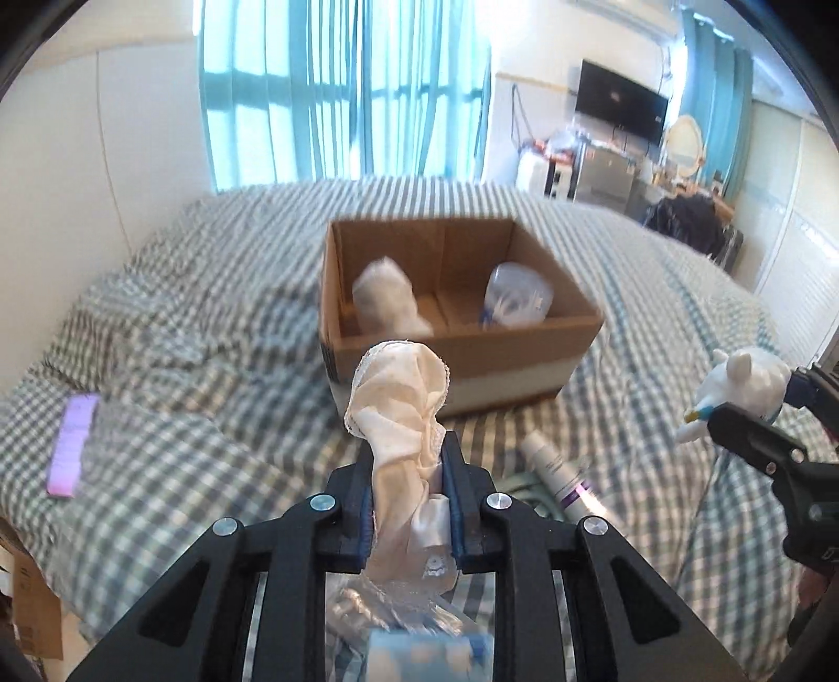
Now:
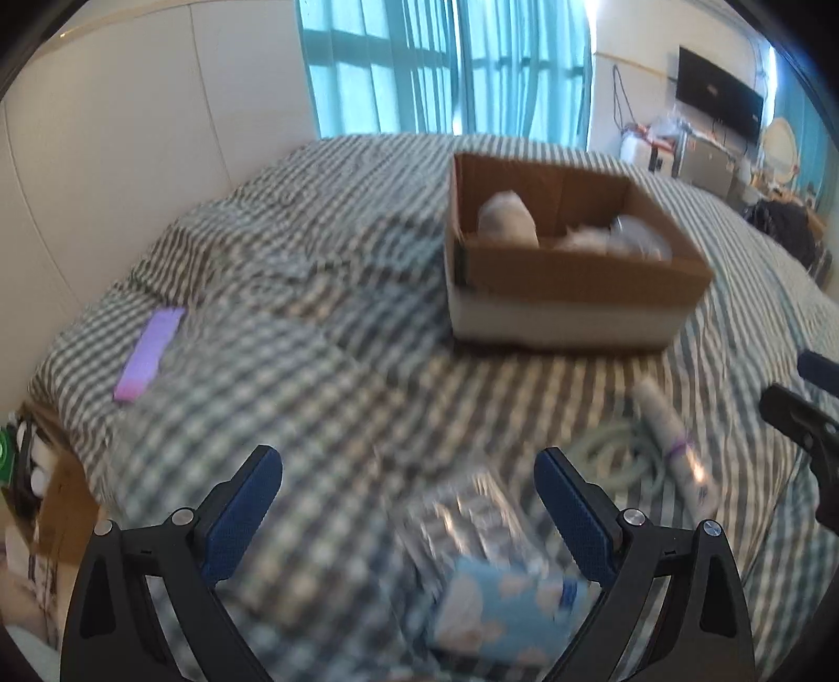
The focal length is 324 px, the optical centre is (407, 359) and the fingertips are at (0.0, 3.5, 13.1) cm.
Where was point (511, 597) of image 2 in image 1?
[424, 666]
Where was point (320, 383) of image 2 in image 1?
[221, 485]
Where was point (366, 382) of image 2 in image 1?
[264, 473]
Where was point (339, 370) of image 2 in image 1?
[238, 467]
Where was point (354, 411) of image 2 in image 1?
[256, 505]
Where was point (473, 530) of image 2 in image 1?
[383, 605]
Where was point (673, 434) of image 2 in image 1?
[566, 481]
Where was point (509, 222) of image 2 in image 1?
[382, 294]
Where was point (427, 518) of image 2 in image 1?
[339, 599]
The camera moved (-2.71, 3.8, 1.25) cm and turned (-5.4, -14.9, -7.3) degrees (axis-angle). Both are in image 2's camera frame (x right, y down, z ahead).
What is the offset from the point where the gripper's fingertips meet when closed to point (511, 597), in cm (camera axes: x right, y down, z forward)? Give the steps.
Same point in image 1: (424, 666)
Lens distortion: too large to triangulate
Depth by eye ≈ 11.3 cm
Right of the camera ≈ 4.8 cm
Down from the camera ≈ 10.9 cm
Offset = (right, down, depth) - fingertips = (4.8, 10.9, 11.3) - (0.0, 3.5, 13.1) = (4.8, 7.4, -1.8) cm
Between the fingers? no
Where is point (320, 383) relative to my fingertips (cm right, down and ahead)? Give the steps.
Same point in image 1: (221, 485)
Lens distortion: too large to triangulate
Depth by eye ≈ 20.7 cm
Right of the camera ≈ -5.7 cm
Down from the camera ≈ 1.6 cm
Offset = (right, down, depth) - fingertips = (-5.7, 1.6, 20.7) - (0.0, 3.5, 13.1) = (-5.7, -1.9, 7.6) cm
Between the fingers? no
